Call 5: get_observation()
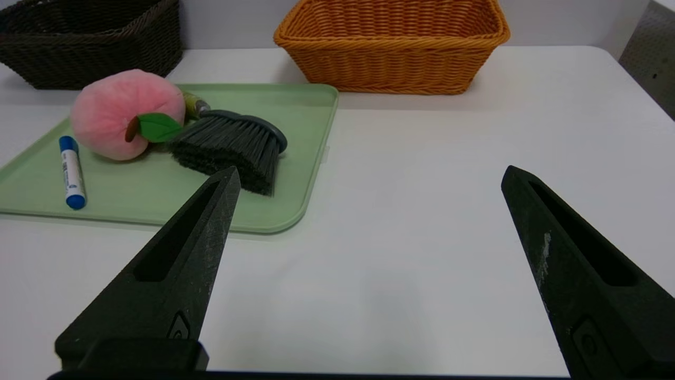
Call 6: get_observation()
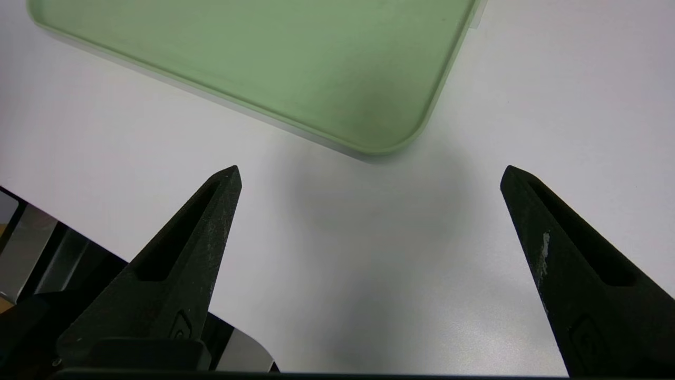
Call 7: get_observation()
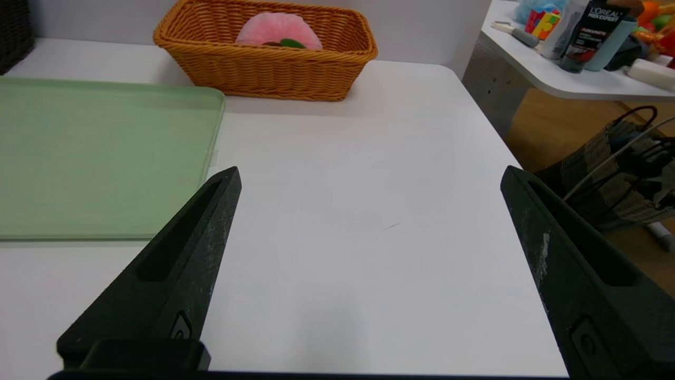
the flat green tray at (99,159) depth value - 376 mm
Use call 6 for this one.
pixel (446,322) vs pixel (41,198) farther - Pixel (41,198)
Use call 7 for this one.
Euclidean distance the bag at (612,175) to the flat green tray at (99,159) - 1448 mm
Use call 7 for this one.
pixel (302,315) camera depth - 280 mm
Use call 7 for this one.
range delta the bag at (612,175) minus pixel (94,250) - 872 mm
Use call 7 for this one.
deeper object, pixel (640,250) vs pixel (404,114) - Pixel (640,250)
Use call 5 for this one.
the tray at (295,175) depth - 373 mm
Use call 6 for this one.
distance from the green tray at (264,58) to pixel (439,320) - 224 mm
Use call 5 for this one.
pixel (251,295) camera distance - 278 mm
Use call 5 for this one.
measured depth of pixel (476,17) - 494 mm
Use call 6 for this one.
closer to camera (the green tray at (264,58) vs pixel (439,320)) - Pixel (439,320)
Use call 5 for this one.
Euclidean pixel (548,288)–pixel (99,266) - 354 mm
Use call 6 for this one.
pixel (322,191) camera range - 238 mm
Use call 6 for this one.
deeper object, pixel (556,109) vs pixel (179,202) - Pixel (179,202)
